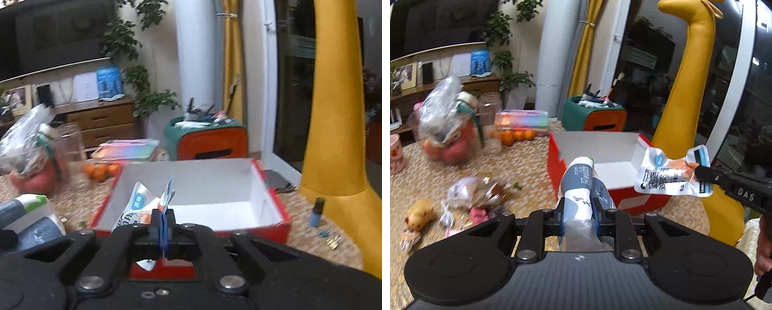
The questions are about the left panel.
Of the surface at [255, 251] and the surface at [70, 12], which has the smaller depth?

the surface at [255, 251]

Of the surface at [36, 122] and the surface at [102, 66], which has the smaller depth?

the surface at [36, 122]

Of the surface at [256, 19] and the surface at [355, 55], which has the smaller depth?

the surface at [355, 55]

